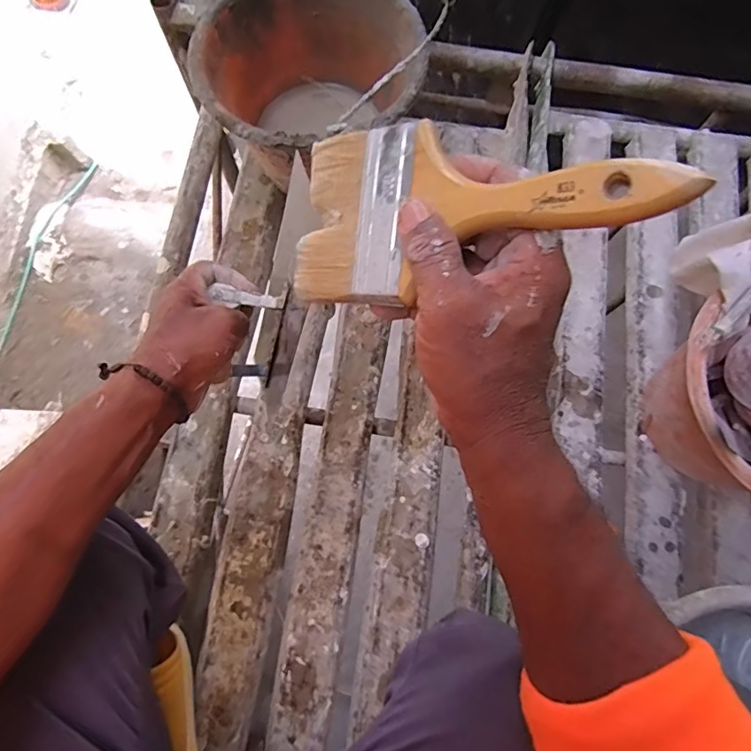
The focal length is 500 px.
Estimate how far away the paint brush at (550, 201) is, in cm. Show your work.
Edges: (309, 182), (715, 182)
Actual size across the view ≈ 20.6 cm
Size in pixels = 715 - 309 = 406 px
Depth = focal length × actual size / size in pixels = 500 × 20.6 / 406 = 25.4 cm
